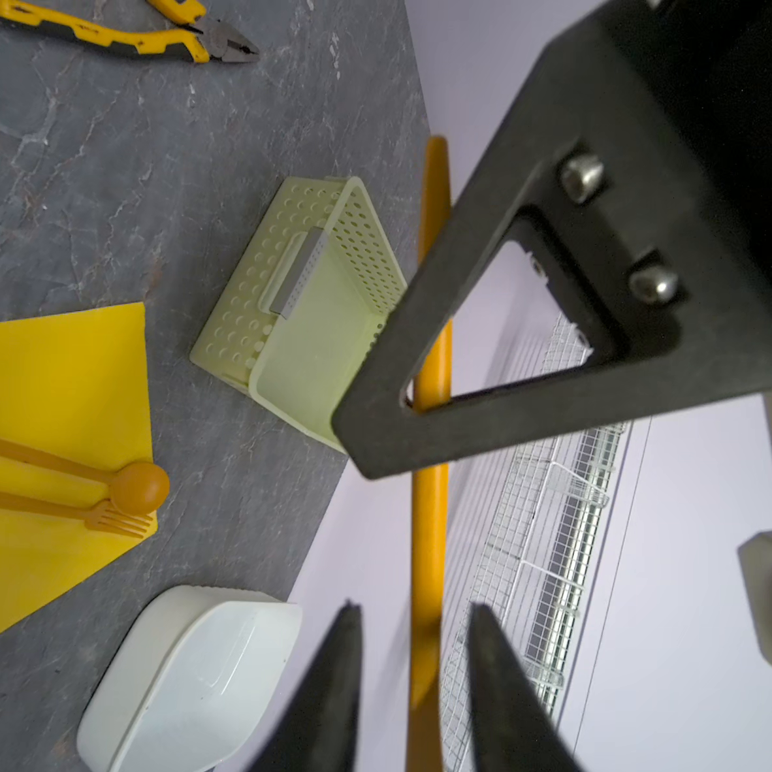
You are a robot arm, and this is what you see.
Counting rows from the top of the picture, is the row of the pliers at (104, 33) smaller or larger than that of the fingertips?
The row number is smaller for the pliers at (104, 33).
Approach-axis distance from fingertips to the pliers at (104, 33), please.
Estimated 0.246 meters.
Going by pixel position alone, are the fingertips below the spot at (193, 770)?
No.
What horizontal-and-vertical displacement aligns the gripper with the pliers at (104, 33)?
0.173 meters to the left and 0.139 meters up should do it.
